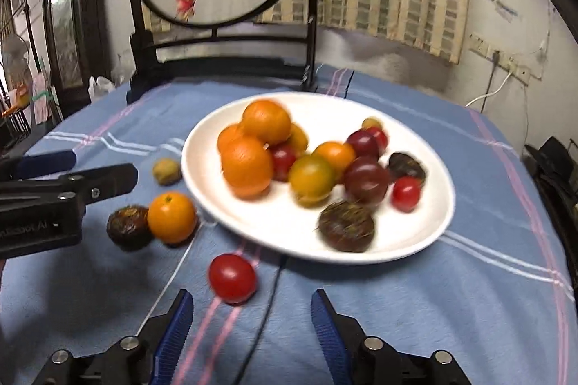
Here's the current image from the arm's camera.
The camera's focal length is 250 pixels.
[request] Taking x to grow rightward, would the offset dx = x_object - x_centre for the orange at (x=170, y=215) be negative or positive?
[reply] negative
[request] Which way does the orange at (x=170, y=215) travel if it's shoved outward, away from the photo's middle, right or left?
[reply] left
